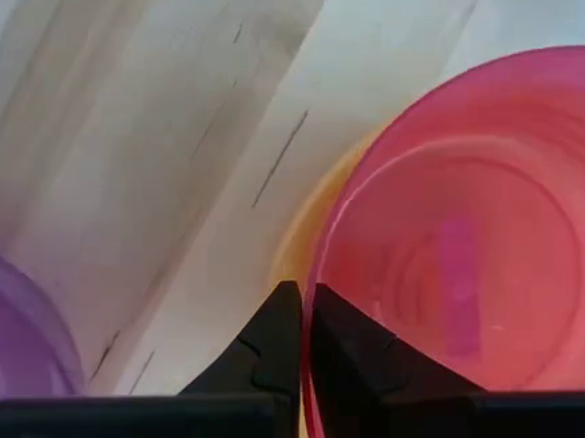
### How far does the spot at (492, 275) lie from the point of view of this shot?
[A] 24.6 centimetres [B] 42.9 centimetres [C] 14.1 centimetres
[C]

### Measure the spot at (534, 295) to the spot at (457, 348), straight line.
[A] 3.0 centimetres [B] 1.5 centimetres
[A]

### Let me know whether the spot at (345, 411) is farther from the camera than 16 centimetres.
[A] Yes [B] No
[B]

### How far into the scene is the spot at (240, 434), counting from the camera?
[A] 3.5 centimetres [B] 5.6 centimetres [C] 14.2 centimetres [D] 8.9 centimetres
[A]

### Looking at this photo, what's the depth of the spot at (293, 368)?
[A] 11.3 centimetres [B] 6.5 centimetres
[B]

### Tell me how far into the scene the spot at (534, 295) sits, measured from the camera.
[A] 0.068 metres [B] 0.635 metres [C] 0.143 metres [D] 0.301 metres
[C]

